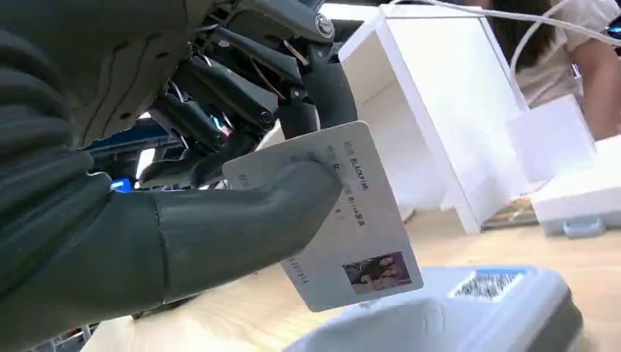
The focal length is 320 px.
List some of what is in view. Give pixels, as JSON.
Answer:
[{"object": "card", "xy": [344, 221]}]

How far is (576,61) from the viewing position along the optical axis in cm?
70.7

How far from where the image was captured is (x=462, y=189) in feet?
1.056

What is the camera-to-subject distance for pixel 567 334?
0.412 ft

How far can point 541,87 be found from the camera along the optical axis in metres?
0.753

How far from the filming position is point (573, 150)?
0.285 m

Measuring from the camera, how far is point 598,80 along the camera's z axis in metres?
0.687

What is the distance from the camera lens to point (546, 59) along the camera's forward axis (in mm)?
727
